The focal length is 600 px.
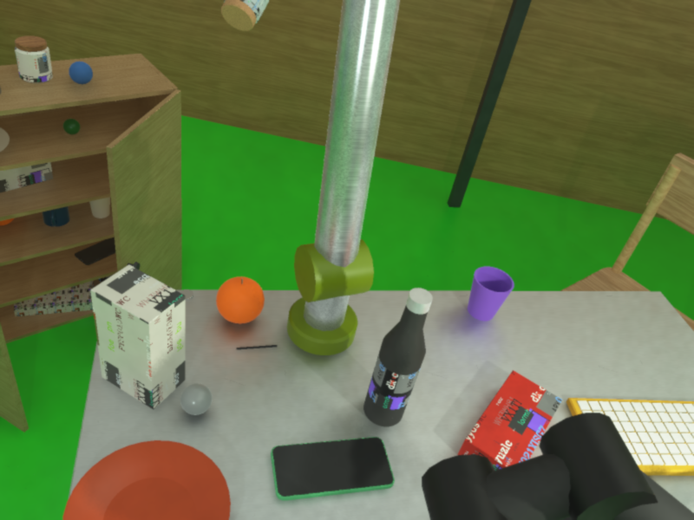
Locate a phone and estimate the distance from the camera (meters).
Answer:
[330, 468], 0.790 meters

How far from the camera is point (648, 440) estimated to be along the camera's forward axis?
2.976 feet

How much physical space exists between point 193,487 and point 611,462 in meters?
0.48

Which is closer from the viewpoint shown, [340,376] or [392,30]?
[392,30]

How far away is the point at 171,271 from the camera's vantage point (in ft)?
6.33

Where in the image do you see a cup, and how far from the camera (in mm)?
[486, 299], 1043 mm

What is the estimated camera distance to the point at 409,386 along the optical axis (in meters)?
0.82

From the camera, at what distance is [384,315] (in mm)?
1049

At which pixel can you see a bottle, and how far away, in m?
[398, 362], 0.783 m

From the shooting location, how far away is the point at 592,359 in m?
1.05

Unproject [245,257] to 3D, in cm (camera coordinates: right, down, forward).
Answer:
(-38.6, -0.8, 226.5)

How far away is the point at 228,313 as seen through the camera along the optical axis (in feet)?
3.08

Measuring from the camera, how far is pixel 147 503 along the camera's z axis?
717mm

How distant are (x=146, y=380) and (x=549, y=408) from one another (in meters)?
0.58

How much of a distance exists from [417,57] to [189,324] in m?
2.12

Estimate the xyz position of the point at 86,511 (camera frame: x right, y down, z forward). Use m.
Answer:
(-0.300, 0.290, 0.689)

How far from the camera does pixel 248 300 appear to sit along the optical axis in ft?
3.07

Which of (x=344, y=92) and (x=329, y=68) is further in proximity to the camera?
(x=329, y=68)

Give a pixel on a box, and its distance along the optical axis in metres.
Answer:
(512, 422), 0.863 metres

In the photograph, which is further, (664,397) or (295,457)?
(664,397)

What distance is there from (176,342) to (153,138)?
2.926ft
